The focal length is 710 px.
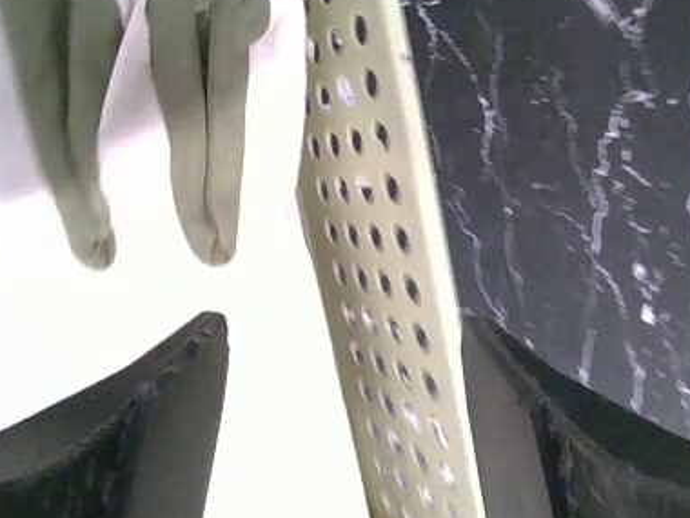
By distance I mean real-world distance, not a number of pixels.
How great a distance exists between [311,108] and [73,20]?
79 millimetres

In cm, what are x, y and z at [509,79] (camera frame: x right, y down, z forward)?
(6.9, -7.6, 29.8)

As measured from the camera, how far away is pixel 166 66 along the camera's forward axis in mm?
184

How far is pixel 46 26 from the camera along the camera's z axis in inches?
6.76

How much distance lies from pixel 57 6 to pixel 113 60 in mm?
18

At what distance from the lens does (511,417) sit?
10.7 centimetres

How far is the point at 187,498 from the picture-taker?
0.118 m

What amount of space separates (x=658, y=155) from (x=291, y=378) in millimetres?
215

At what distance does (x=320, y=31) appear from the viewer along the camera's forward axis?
0.684 feet

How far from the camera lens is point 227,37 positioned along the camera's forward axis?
0.621 ft

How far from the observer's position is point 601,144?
31.9cm

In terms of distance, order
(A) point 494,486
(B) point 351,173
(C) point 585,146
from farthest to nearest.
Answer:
(C) point 585,146 > (B) point 351,173 > (A) point 494,486

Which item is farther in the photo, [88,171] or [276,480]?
[276,480]

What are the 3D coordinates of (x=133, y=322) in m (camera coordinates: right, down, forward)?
(-0.060, 0.018, 0.202)

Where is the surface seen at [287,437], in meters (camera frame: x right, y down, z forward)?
(-0.018, 0.056, 0.225)

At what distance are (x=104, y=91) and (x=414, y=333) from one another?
0.109m

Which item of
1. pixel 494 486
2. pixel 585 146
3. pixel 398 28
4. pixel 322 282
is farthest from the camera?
pixel 585 146

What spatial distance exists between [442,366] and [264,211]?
6.9 centimetres

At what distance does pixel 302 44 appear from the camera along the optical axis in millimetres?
195

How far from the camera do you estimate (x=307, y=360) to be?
0.226 metres

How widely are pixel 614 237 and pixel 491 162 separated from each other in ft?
0.248

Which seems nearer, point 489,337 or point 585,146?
point 489,337

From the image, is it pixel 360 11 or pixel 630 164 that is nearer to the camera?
pixel 360 11
